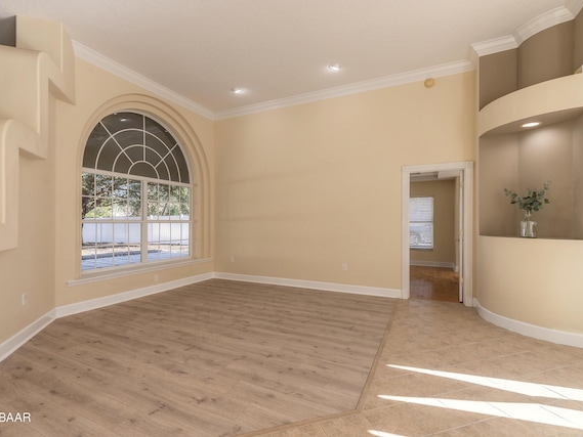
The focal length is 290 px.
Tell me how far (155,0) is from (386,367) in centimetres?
407

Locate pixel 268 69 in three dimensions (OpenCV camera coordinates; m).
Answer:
(-0.34, -2.23, 4.33)

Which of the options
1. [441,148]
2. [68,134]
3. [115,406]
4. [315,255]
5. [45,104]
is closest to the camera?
[115,406]

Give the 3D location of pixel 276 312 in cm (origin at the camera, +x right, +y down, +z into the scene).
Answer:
(-21, 124, 382)

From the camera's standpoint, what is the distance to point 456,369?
7.84 feet

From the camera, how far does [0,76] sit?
264 centimetres

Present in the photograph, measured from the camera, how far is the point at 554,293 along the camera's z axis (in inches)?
119

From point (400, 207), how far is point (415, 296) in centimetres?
149

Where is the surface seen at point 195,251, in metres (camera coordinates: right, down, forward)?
(-2.02, 0.69, 5.97)

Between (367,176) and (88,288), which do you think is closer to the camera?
(88,288)

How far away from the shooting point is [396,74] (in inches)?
180

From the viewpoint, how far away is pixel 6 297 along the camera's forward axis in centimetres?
253

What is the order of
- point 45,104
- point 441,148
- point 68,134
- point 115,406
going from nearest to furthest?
point 115,406 → point 45,104 → point 68,134 → point 441,148

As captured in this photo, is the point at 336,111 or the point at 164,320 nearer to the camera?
the point at 164,320

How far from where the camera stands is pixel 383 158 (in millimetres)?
4749

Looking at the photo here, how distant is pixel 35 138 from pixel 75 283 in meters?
1.90

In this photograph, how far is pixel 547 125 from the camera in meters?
3.55

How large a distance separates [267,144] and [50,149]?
340 cm

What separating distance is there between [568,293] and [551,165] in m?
1.51

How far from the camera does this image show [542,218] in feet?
11.8

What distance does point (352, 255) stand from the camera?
4944 mm

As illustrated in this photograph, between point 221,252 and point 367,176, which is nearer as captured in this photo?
point 367,176

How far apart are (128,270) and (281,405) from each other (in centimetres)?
354
